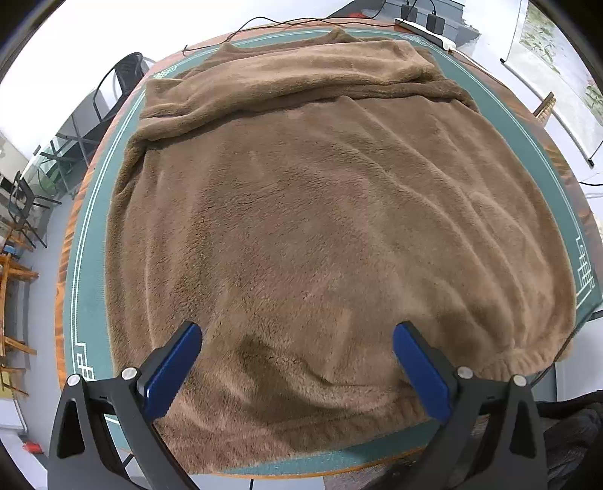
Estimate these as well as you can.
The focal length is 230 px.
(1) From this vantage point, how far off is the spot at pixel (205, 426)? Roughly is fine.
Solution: I'd say 5 inches.
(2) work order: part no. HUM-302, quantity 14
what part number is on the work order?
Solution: the part number is HUM-302.
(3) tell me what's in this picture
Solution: a big piece of fuzzy brown fabric is spread over a green tabletop, with two black gripper fingers with blue pads in front of it and some chairs off to the left.
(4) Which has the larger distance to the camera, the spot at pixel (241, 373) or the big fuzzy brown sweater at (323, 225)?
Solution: The big fuzzy brown sweater at (323, 225) is further away.
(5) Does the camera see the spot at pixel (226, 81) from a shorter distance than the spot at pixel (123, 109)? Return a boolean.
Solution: true
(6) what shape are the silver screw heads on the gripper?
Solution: round
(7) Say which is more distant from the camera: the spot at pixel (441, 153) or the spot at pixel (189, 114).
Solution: The farther one is the spot at pixel (189, 114).
